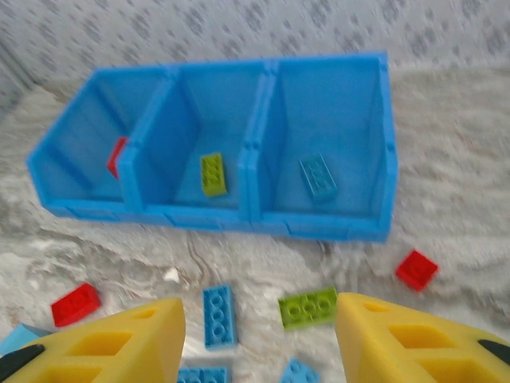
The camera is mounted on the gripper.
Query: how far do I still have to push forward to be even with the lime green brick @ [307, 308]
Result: 17.5cm
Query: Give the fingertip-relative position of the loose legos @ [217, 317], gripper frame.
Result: 4.2cm left, 19.7cm down and 17.9cm forward
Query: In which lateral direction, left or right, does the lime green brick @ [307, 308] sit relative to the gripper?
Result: Right
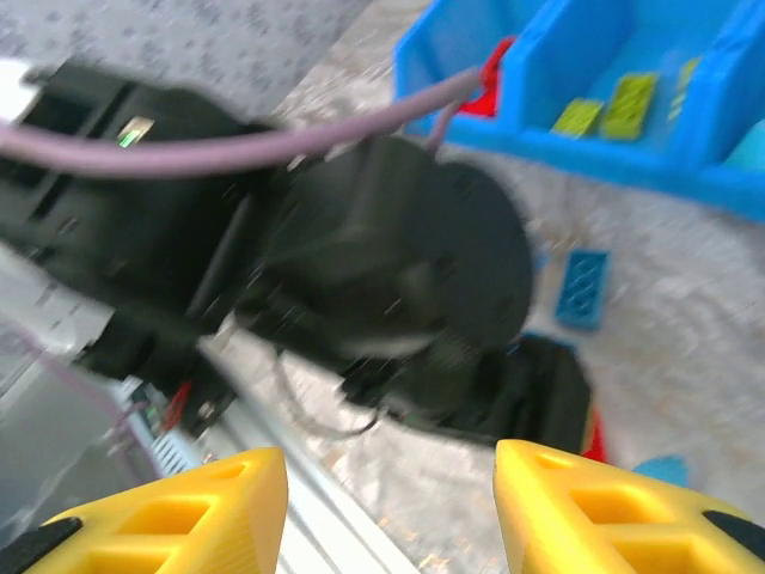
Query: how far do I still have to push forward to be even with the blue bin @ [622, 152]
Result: 31.5cm
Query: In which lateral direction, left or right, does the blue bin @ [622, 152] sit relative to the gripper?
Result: Right
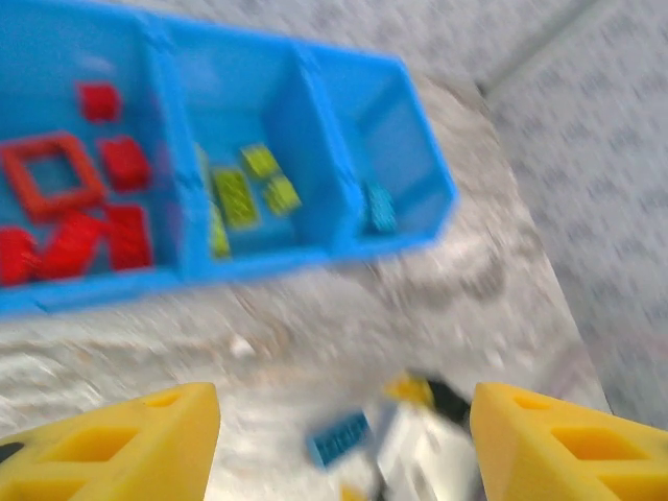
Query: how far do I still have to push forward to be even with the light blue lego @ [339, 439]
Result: 21.4cm
